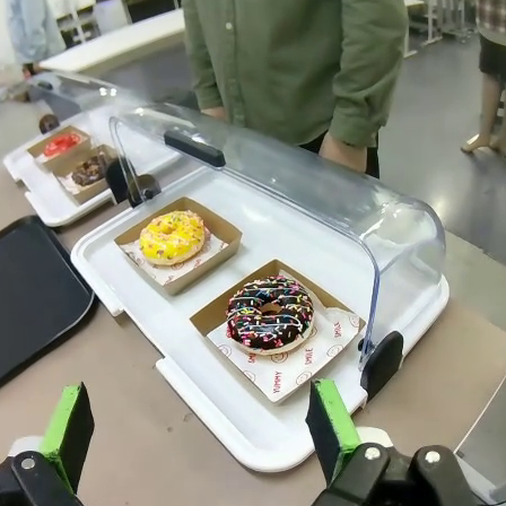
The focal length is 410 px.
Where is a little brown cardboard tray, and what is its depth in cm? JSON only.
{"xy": [220, 247], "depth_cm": 54.2}
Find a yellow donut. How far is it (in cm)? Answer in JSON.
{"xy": [173, 237], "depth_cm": 51.6}
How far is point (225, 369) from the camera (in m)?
0.421
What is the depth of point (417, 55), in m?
2.938
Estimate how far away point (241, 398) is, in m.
0.394
